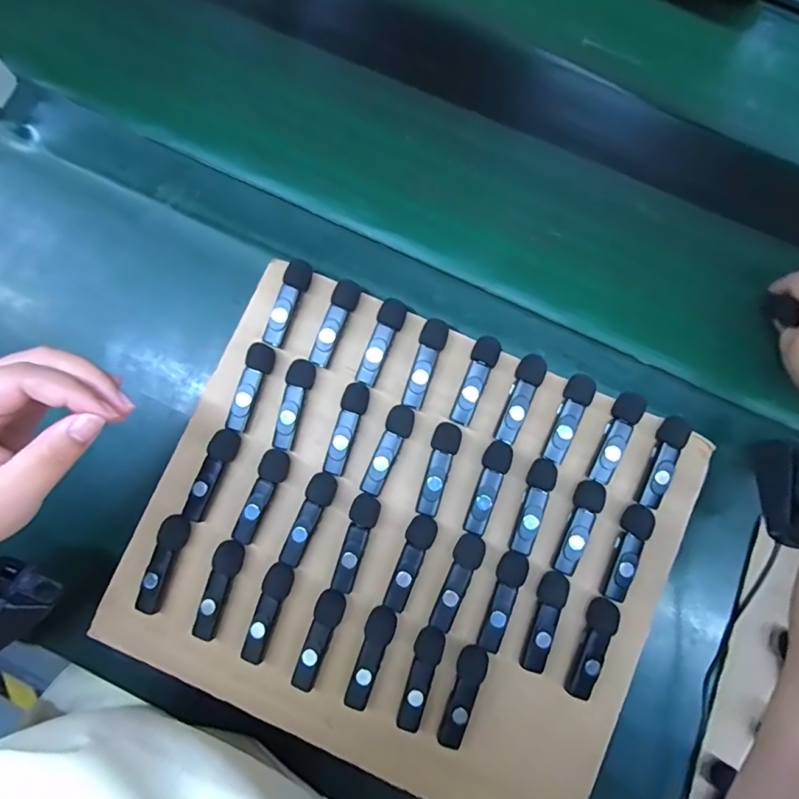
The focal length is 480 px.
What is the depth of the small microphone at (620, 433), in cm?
33.2
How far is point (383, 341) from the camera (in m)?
0.336
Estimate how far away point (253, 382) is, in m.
0.333
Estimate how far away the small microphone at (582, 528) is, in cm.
32.7
